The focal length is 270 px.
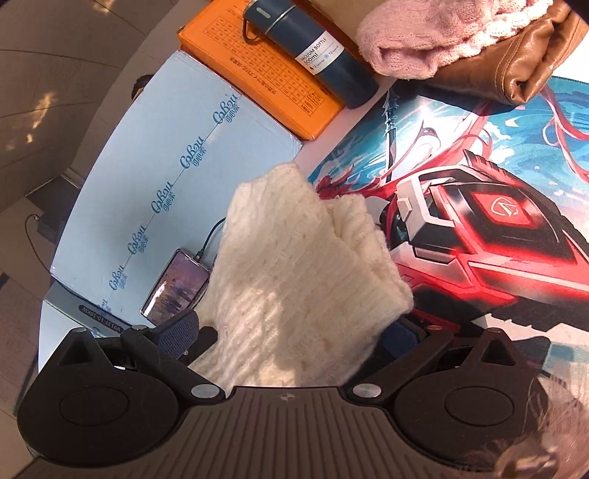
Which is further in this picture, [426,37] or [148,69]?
[148,69]

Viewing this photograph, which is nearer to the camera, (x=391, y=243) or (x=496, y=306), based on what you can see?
(x=496, y=306)

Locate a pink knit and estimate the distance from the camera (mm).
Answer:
(412,40), 164 mm

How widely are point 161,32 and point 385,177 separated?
4191mm

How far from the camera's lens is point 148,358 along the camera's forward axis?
66 mm

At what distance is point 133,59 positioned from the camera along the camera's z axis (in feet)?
9.082

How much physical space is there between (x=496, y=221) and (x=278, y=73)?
37.4 cm

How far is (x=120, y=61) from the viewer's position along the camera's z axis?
100.14 inches

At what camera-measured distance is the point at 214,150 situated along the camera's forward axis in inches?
15.93

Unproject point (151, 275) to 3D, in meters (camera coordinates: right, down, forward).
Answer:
(-0.236, 0.052, 0.442)

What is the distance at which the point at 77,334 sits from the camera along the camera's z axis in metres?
0.071

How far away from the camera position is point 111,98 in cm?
297.3

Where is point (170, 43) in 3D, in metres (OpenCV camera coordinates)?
(-1.586, -2.786, 2.773)

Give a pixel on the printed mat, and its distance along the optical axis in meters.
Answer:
[478, 235], 0.124 meters

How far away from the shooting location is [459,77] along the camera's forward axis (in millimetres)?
160

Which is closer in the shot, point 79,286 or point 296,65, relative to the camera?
point 296,65

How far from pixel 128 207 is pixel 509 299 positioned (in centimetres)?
47.7

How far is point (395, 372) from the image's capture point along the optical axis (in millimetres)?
63

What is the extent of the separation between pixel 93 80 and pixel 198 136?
136.20 inches

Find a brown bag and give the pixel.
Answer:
(515, 62)
